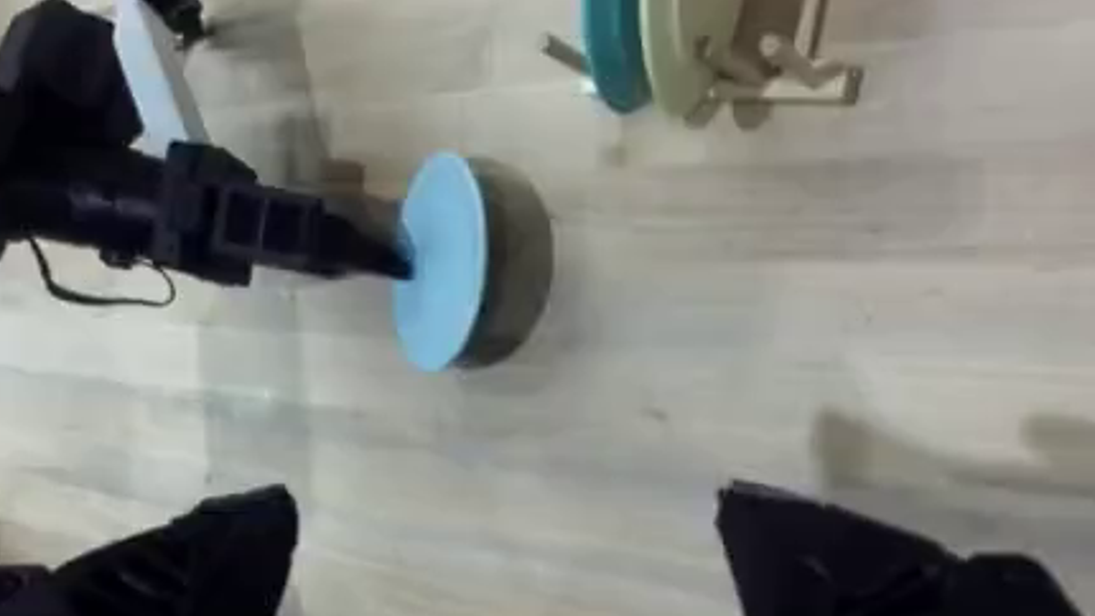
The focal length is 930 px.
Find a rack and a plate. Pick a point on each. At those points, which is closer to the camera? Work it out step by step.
Rack: at (724, 47), depth ≈ 37.7 cm
Plate: at (436, 258), depth ≈ 50.0 cm
Compare the depths: 37.7 < 50.0
Closer to the camera: rack
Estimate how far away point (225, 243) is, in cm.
48.1
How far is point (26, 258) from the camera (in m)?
0.781
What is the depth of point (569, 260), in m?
0.479
